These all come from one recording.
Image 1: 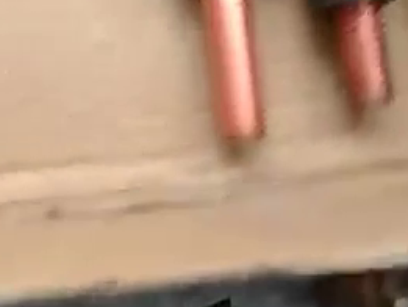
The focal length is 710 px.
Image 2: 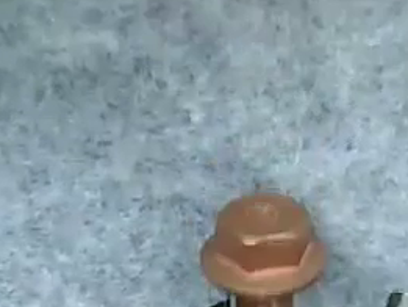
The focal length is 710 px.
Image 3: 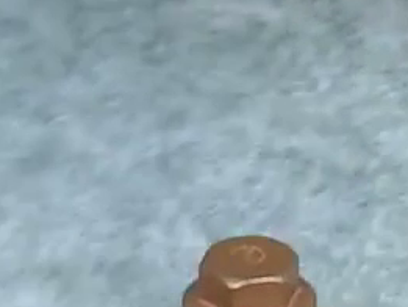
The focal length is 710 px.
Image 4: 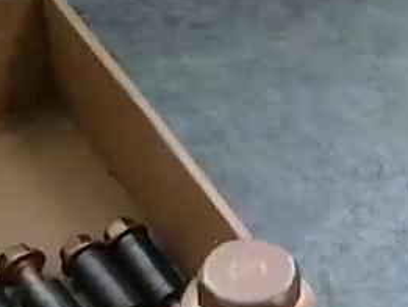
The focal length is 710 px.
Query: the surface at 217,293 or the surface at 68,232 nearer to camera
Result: surface at 217,293
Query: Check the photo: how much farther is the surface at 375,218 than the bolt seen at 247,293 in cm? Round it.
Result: 23
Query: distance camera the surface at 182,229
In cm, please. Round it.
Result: 28
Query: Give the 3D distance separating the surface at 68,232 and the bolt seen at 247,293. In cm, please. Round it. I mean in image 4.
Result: 21
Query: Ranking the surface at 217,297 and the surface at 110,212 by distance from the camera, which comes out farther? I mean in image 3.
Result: surface at 110,212
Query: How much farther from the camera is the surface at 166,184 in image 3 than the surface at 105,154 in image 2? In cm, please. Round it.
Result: 3
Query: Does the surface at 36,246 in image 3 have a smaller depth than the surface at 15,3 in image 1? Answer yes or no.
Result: no
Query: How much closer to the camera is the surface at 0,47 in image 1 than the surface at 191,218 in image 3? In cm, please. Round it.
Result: 2
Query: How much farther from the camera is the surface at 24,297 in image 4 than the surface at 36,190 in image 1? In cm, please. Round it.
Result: 14
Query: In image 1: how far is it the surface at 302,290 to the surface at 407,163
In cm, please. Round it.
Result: 3
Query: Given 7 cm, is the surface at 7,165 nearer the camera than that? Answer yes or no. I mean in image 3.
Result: no
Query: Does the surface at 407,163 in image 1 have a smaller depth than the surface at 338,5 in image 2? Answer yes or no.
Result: no
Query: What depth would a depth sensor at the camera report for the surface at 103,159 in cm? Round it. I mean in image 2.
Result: 12
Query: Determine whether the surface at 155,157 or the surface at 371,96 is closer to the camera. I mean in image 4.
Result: surface at 155,157
